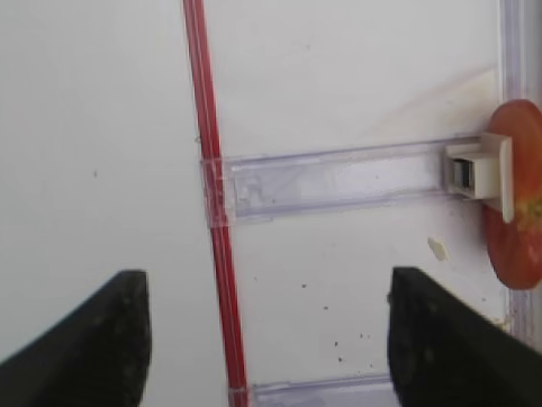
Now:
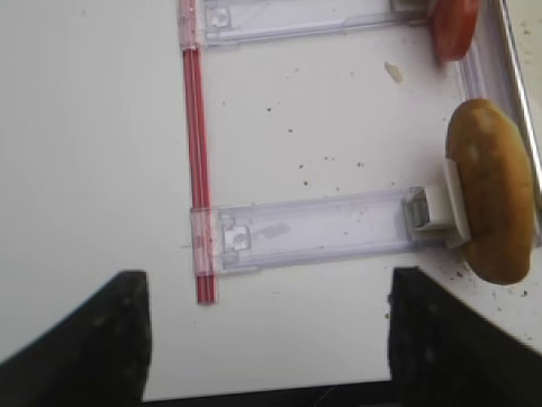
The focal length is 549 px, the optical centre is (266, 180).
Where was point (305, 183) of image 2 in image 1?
[339, 360]
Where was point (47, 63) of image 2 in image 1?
[63, 236]
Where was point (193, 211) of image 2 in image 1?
[230, 388]
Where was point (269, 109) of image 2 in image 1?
[303, 285]
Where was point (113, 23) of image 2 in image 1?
[129, 190]
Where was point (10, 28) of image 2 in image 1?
[13, 195]
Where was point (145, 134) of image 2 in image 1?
[177, 312]
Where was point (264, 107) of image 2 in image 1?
[299, 283]
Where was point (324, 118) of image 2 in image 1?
[361, 298]
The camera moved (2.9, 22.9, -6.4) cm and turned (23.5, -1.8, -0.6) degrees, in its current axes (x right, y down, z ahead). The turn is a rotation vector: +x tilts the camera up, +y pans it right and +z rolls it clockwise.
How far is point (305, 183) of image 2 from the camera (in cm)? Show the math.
In image 1: (339, 360)
Lens distortion: small
With the camera's turn undone = (339, 360) rotated by (-23.5, 1.8, 0.6) degrees = (376, 672)
Disparity in y = 672 − 183 = 489 px
Pixels from centre = 672 − 180 = 492 px
Depth = (focal length × move down − pixels from centre × move ahead) / disparity = (549 × 22.9 − 492 × (-6.4)) / 489 = (12572.1 − (-3148.8)) / 489 = 15720.9 / 489 = 32.1 cm
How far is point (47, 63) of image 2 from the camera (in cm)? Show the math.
In image 1: (63, 236)
Lens distortion: small
With the camera's turn undone = (63, 236) rotated by (-23.5, 1.8, 0.6) degrees = (54, 484)
Disparity in y = 484 − 63 = 421 px
Pixels from centre = 484 − 180 = 304 px
Depth = (focal length × move down − pixels from centre × move ahead) / disparity = (549 × 22.9 − 304 × (-6.4)) / 421 = (12572.1 − (-1945.6)) / 421 = 14517.7 / 421 = 34.5 cm
